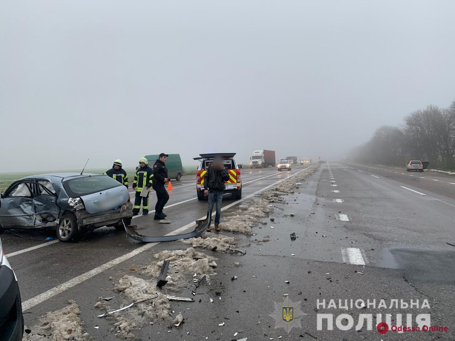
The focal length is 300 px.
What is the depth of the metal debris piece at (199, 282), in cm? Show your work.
Edge pixels: (205, 275), (195, 287)
Actual size ≈ 22.7 cm
Size in pixels = √((205 − 195)² + (287 − 275)²) = 16 px
Distance = focal length × actual size / size in pixels = 300 × 22.7 / 16 = 425.6 cm
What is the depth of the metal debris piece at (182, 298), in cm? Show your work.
Edge pixels: (166, 297), (194, 300)
Actual size ≈ 35.6 cm
Size in pixels = √((194 − 166)² + (300 − 297)²) = 28 px
Distance = focal length × actual size / size in pixels = 300 × 35.6 / 28 = 381.4 cm
